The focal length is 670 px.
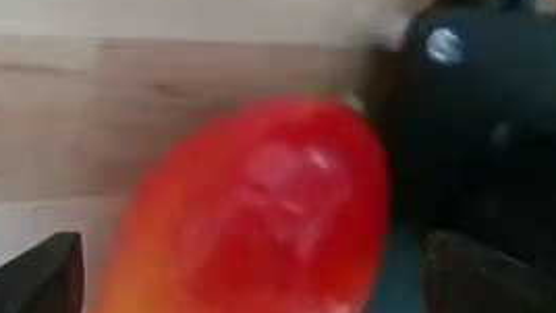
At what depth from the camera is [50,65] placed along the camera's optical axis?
0.163 meters

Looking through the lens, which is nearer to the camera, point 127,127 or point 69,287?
point 69,287

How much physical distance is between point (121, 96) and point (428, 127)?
86mm

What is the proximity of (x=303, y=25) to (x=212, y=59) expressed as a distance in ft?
0.094

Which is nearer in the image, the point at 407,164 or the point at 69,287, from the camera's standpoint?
the point at 69,287

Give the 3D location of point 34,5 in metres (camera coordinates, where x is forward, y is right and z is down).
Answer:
(0.156, -0.059, -0.036)

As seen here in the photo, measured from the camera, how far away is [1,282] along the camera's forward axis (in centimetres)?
8.1

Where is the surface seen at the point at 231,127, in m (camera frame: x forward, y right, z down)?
(0.158, -0.011, -0.007)

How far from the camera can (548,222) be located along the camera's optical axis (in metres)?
0.186

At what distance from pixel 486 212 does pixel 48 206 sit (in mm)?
120

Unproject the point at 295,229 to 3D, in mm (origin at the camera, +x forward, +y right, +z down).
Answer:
(155, 3, 16)

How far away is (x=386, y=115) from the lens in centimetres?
19.6

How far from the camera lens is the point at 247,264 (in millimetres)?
152

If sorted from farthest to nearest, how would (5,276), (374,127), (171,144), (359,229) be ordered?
(374,127) > (171,144) > (359,229) > (5,276)

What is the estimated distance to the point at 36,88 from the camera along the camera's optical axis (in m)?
0.163

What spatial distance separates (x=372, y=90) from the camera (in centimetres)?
21.2

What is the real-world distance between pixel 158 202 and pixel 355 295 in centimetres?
5.3

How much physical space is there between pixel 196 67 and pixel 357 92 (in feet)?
0.177

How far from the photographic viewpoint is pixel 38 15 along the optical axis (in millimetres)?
157

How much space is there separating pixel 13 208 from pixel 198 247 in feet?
0.188

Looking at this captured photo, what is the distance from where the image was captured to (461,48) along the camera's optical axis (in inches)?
7.57

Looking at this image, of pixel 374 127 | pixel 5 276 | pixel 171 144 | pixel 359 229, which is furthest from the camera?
pixel 374 127
